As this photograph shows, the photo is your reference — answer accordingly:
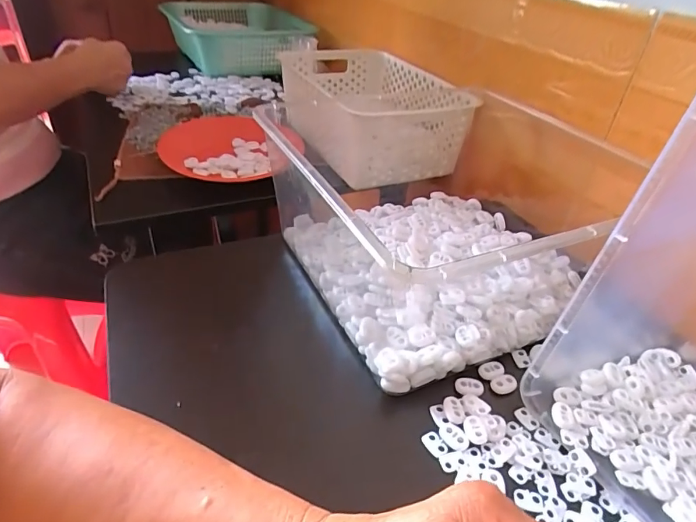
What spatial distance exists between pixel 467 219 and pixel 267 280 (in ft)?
0.820

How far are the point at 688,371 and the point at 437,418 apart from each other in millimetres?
224

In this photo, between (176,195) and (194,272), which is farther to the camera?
(176,195)

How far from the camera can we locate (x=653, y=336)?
1.370 feet

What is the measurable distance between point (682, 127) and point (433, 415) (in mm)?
246

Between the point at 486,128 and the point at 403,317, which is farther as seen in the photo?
the point at 486,128

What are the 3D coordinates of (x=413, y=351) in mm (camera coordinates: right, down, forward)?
(51, 71, 356)

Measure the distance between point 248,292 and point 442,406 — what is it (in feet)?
0.721

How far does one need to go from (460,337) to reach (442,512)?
0.196 m

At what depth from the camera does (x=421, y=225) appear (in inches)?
19.30

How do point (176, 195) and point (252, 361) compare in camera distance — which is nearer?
point (252, 361)

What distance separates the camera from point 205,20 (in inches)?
41.45

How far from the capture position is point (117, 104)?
2.532 feet

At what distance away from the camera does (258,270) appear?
47.6 cm

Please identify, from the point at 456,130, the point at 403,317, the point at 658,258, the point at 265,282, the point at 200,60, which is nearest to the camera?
the point at 658,258

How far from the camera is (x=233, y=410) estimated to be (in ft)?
1.277

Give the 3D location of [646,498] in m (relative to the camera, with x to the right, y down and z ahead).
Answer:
(0.193, 0.154, 0.295)

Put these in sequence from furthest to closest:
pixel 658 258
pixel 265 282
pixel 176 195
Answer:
pixel 176 195 → pixel 265 282 → pixel 658 258

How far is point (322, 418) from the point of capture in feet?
1.249

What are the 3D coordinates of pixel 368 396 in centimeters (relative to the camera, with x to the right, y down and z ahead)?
(1.7, 11.3, 38.0)

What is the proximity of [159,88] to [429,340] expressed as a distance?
76.9 centimetres

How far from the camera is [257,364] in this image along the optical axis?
407mm

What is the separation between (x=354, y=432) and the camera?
0.373 metres
